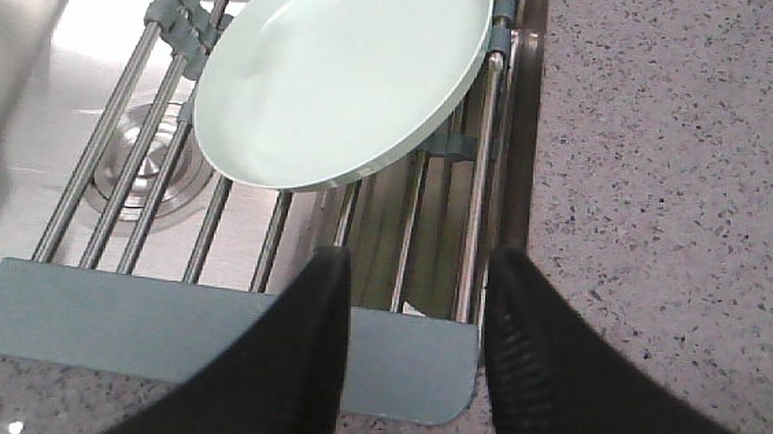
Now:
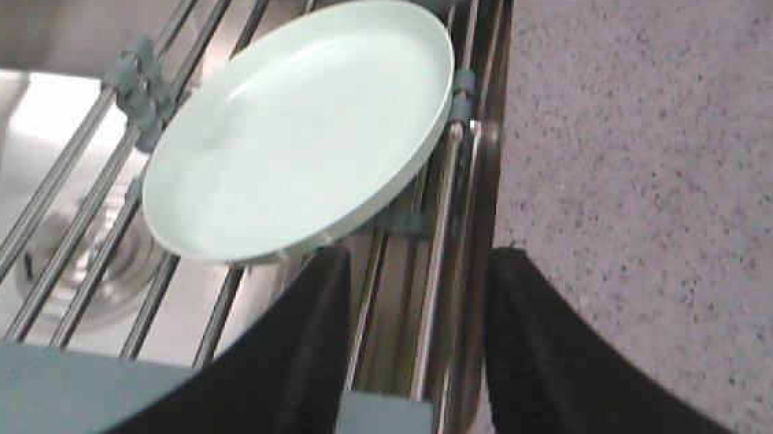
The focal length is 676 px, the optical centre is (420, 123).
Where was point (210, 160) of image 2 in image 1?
[254, 85]
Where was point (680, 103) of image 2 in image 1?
[727, 29]
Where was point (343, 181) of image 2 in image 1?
[385, 109]
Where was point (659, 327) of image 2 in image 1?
[695, 258]
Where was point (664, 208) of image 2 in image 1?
[704, 140]
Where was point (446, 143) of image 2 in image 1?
[485, 72]
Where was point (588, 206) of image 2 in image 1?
[629, 139]
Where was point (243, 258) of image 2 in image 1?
[293, 186]
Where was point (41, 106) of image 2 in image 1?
[86, 21]
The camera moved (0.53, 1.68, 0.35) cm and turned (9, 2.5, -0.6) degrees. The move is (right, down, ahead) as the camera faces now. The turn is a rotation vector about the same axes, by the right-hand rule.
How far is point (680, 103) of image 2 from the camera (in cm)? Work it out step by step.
Same point in image 1: (727, 29)
Lens distortion: small
With the camera's turn undone = (727, 29) rotated by (-9, -2.5, 0.6) degrees = (690, 140)
Shift in y = 140 - 103 = 37 px
Pixels from centre = 140 - 123 = 17 px
Depth = (focal length * move down - pixels from centre * move ahead) / shift = (676 * 1.68 - 17 * 0.35) / 37 = (1135.68 - 5.95) / 37 = 1129.73 / 37 = 30.5 cm
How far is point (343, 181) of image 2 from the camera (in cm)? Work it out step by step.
Same point in image 1: (385, 109)
Lens distortion: small
With the camera's turn undone = (385, 109) rotated by (-9, -2.5, 0.6) degrees = (354, 215)
Shift in y = 215 - 181 = 34 px
Pixels from centre = 215 - 123 = 92 px
Depth = (focal length * move down - pixels from centre * move ahead) / shift = (676 * 1.68 - 92 * 0.35) / 34 = (1135.68 - 32.2) / 34 = 1103.48 / 34 = 32.5 cm
